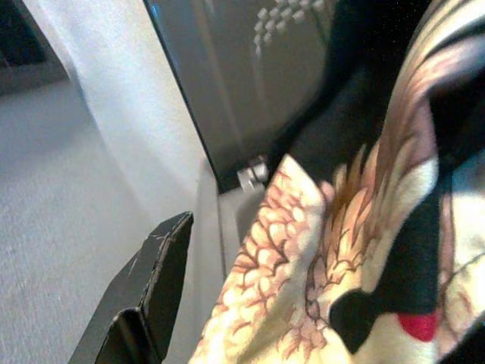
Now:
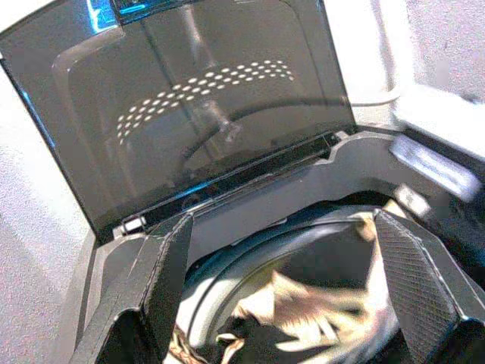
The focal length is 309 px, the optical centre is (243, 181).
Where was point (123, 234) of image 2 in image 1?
[252, 181]
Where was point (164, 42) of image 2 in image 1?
out of view
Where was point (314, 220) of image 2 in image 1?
out of view
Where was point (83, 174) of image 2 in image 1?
[205, 97]
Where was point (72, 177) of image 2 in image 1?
[191, 100]
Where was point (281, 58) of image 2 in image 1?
out of view
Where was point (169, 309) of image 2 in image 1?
on the gripper
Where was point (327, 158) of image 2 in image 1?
out of view
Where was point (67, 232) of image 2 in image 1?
[172, 170]
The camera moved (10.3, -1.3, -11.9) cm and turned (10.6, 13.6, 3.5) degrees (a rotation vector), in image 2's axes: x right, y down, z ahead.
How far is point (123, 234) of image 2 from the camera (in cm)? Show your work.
Same point in image 1: (252, 181)
Lens distortion: small
With the camera's turn undone = (252, 181) rotated by (-10.6, -13.6, -3.5) degrees = (179, 241)
Shift in x = 179 - 123 = 56 px
Pixels from centre = 179 - 243 = -64 px
Depth = (focal length × move right - pixels from centre × move ahead) / shift = (309 × 10.3 - (-64) × (-11.9)) / 56 = (3182.7 - 761.6) / 56 = 2421.1 / 56 = 43.2 cm
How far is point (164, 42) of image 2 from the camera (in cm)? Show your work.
Same point in image 1: out of view, so can't triangulate
Estimated depth ≈ 39.8 cm
